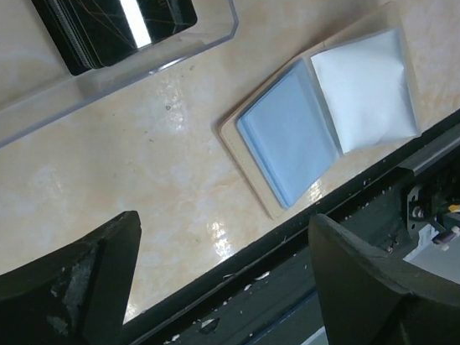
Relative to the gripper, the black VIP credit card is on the left.
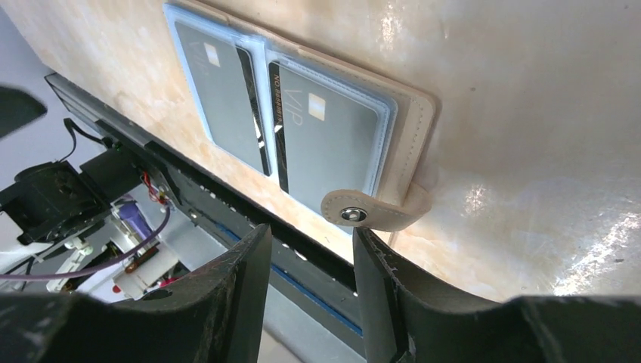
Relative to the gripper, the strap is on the right.
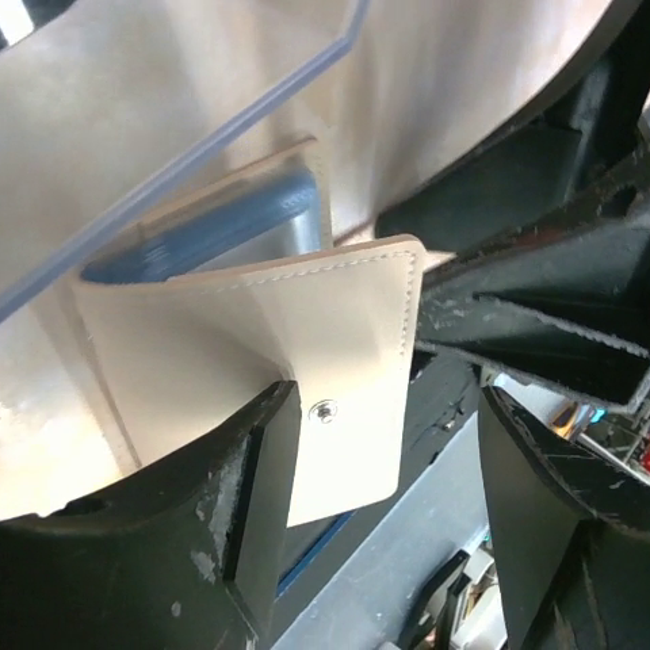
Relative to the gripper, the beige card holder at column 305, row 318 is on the left.
